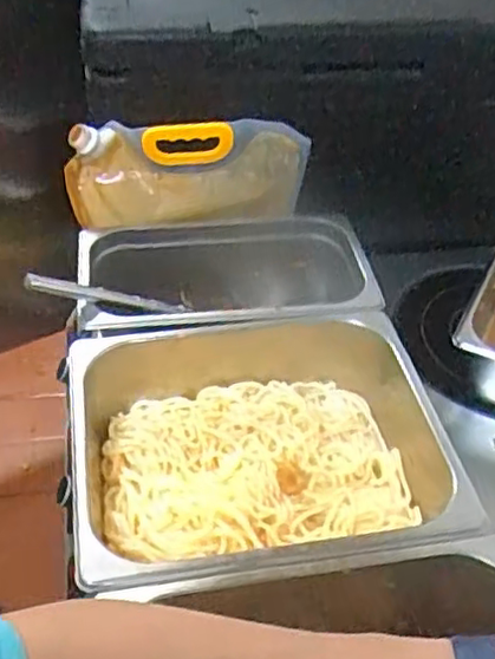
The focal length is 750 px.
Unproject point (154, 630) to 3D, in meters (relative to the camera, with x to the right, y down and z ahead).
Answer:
(-0.042, 0.135, 0.337)

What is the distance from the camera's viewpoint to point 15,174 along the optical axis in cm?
174.7

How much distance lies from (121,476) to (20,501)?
1.251 metres

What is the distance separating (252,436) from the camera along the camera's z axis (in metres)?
0.744

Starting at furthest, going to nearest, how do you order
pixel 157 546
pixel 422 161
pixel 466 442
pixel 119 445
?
pixel 422 161, pixel 466 442, pixel 119 445, pixel 157 546

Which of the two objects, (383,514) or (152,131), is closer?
(383,514)

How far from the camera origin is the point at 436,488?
0.690 meters

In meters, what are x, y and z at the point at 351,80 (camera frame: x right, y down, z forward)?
(0.128, -0.308, 0.927)

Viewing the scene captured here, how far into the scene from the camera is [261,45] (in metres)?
0.891

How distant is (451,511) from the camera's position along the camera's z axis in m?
0.589

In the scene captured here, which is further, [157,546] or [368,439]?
[368,439]

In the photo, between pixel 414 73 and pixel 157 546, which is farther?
pixel 414 73

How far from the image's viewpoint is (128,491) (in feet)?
2.249

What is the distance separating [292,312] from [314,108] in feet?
1.031

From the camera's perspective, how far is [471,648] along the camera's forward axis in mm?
328

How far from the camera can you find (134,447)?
0.724 metres

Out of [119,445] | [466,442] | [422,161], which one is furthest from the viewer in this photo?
[422,161]

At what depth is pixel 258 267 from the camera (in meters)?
0.934

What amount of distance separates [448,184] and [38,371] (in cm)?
142.3

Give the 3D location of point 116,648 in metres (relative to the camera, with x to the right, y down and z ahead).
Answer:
(-0.058, 0.140, 0.329)

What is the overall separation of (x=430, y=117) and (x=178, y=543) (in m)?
0.624

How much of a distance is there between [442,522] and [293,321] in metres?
0.255

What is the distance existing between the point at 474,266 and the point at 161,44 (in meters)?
0.523
